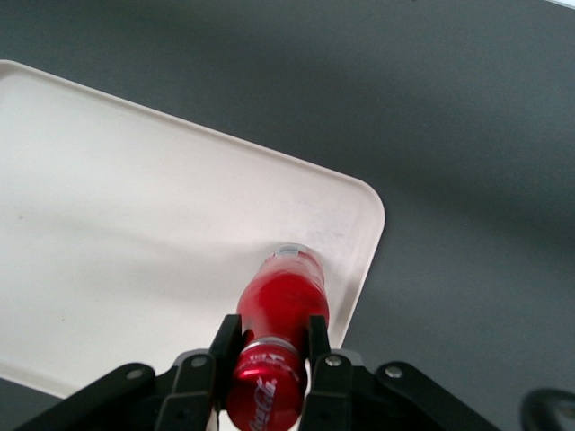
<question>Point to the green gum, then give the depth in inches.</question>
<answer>green gum not found</answer>
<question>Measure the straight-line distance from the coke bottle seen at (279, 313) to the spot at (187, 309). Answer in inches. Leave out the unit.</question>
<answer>7.3</answer>
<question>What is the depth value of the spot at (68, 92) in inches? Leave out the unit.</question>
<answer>11.9</answer>
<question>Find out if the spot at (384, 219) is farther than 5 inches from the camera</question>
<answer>yes</answer>
